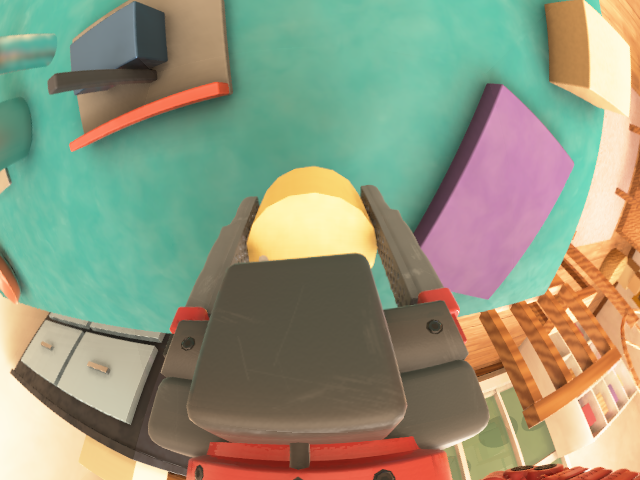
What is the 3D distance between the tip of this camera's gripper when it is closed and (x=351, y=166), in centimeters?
6.6

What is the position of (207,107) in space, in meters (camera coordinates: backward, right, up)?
(-0.173, -0.096, 0.113)

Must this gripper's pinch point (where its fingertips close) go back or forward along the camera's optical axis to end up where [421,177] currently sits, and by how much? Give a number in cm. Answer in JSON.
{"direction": "forward", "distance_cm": 4.7}

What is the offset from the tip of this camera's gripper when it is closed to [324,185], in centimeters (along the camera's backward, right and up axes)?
(4.4, 0.9, 0.1)

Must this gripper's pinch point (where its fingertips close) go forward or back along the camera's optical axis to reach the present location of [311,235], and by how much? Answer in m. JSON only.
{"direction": "back", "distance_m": 0.049}

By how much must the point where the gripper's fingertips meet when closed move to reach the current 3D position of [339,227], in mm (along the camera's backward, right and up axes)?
(50, 16, -21)

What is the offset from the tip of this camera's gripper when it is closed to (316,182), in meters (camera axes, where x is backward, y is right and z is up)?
(0.043, 0.005, 0.003)

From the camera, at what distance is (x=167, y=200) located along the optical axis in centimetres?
21.8

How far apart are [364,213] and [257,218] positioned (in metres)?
0.053

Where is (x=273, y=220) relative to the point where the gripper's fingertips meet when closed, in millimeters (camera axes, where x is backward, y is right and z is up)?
(51, -15, -17)

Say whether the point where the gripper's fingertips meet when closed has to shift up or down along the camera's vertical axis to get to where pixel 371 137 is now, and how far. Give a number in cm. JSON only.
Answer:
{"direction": "up", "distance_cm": 6.1}

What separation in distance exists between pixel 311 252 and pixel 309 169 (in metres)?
0.053

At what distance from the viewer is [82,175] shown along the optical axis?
0.190 m

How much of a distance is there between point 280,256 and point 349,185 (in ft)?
0.195

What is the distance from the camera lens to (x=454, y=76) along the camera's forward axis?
6.29 inches

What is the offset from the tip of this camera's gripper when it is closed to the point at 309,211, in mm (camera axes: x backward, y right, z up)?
(53, 2, -13)

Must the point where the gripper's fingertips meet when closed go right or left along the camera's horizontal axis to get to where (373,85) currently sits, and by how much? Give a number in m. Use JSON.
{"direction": "right", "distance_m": 0.050}

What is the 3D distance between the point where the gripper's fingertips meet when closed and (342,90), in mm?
97

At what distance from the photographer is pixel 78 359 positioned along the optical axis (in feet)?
1.665

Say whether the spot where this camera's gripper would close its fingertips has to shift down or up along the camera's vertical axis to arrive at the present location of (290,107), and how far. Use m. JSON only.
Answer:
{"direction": "up", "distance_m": 0.081}
